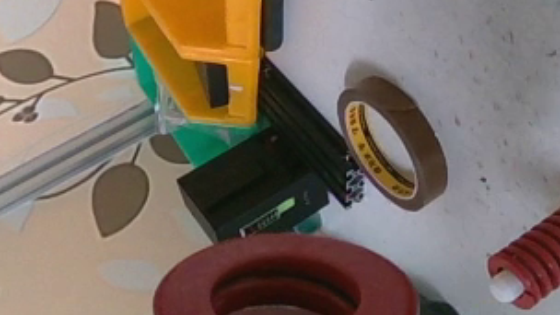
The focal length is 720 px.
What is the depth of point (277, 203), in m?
0.670
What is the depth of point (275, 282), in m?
0.100
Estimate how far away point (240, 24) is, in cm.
57.5
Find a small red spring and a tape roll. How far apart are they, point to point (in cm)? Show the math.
Small red spring: at (536, 255), depth ~ 33.2 cm
Tape roll: at (380, 96), depth ~ 48.3 cm
Difference in the image plane ~ 8.8 cm
Depth difference = 48.3 - 33.2 = 15.1 cm
Total distance = sqrt(difference in the image plane**2 + depth difference**2) = sqrt(8.8**2 + 15.1**2) = 17.5 cm
